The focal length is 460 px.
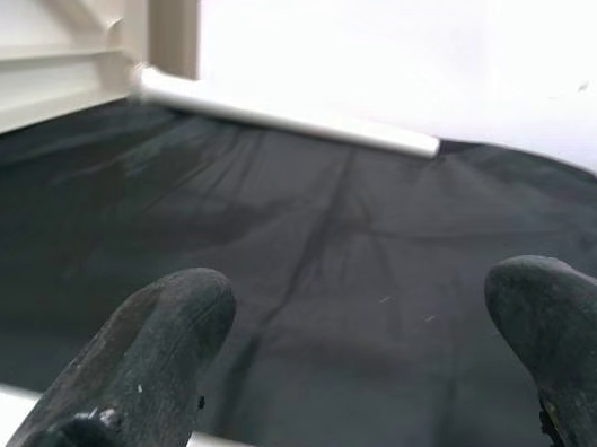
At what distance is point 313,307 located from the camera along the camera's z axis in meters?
0.216

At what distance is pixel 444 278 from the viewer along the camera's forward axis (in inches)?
10.16

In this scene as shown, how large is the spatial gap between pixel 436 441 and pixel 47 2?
44.7cm

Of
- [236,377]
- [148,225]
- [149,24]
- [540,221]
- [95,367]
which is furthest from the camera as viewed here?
[149,24]

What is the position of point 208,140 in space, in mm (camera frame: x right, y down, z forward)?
(-91, -84, 470)

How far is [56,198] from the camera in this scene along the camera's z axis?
0.295 meters

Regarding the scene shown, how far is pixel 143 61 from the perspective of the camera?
58.6 cm

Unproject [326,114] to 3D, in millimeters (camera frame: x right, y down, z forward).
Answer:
(36, -136, 573)

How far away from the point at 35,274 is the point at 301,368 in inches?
5.11

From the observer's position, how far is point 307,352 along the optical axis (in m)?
0.185

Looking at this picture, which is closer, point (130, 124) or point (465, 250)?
point (465, 250)

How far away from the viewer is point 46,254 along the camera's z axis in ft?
0.757

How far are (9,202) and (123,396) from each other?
26.9 centimetres

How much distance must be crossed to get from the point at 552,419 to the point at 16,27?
44.4 centimetres

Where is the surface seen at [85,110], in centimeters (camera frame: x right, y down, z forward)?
(-22.6, -12.0, 50.0)

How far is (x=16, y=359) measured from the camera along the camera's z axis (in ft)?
0.531

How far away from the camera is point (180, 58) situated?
0.608m

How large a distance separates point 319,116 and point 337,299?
38.2cm

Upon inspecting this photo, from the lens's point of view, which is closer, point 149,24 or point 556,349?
point 556,349

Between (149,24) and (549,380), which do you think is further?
(149,24)

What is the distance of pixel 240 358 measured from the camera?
0.177 meters

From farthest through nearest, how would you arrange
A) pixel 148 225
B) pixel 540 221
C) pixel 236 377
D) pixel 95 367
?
1. pixel 540 221
2. pixel 148 225
3. pixel 236 377
4. pixel 95 367

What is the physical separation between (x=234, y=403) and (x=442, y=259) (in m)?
0.174
